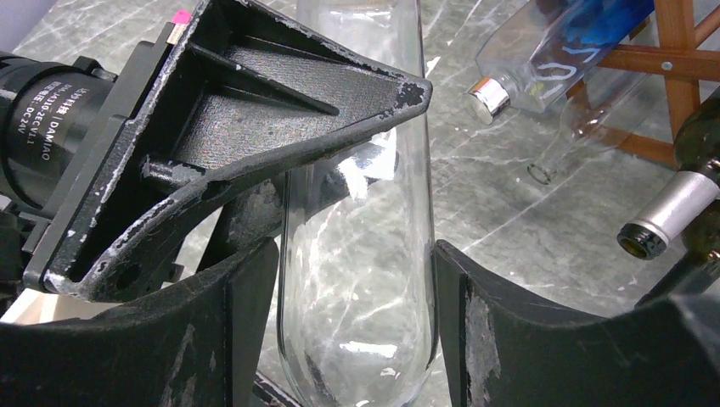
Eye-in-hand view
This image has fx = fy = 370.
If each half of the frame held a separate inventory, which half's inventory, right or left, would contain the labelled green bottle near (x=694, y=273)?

Right.

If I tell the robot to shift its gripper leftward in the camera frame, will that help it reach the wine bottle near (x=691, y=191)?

No.

